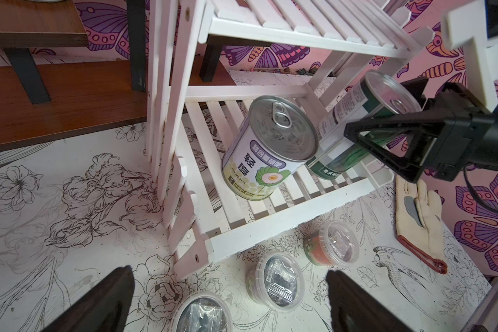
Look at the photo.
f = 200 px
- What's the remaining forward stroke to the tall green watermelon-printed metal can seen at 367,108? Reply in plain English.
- Looking down the gripper's axis, the fingertips are behind the tall green watermelon-printed metal can seen at 367,108 by 153 millimeters.
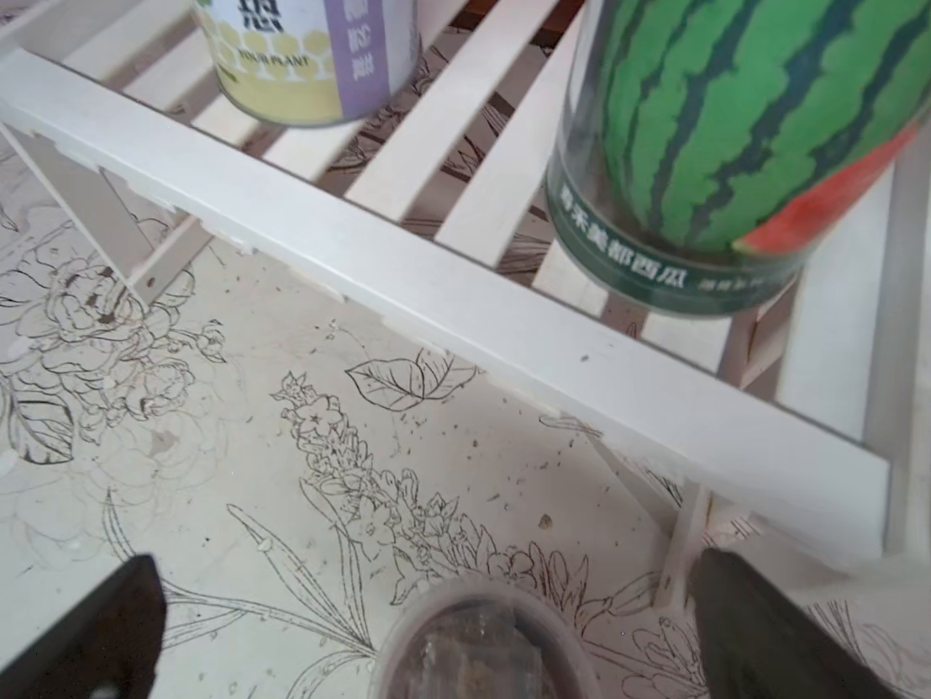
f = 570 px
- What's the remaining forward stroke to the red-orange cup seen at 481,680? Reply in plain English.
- Looking down the gripper's axis, the fingertips are behind the red-orange cup seen at 481,680 by 37 millimeters.
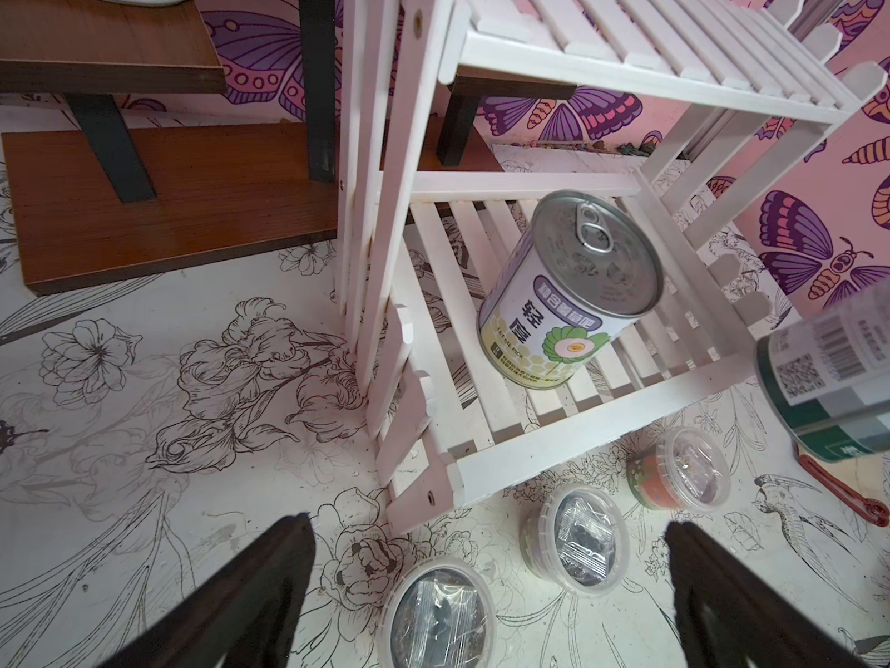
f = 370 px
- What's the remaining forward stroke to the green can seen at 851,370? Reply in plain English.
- Looking down the gripper's axis, the fingertips are behind the green can seen at 851,370 by 86 millimeters.
